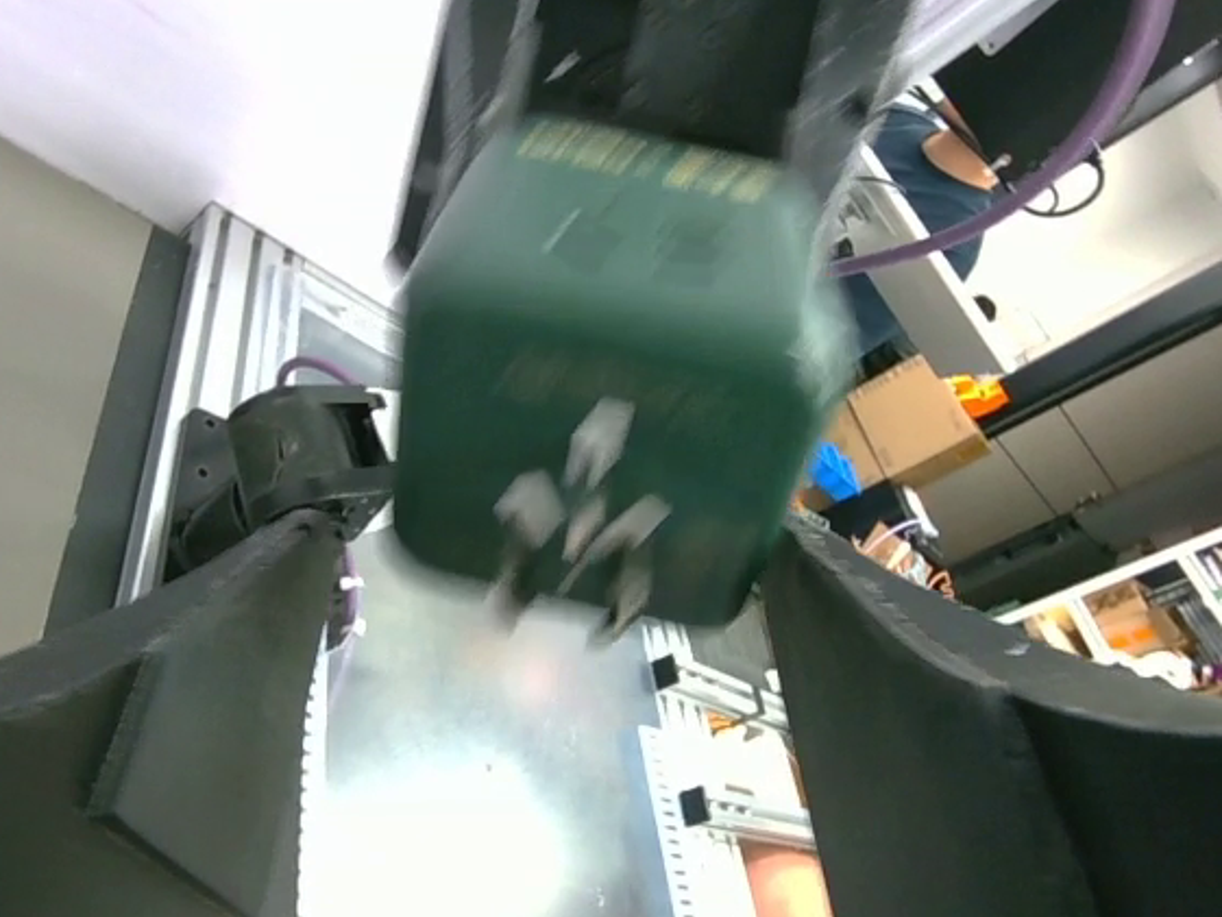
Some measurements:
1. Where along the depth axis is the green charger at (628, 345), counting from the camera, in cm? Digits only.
10.4
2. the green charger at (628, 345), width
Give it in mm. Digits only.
54
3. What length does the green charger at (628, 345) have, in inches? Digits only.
3.1
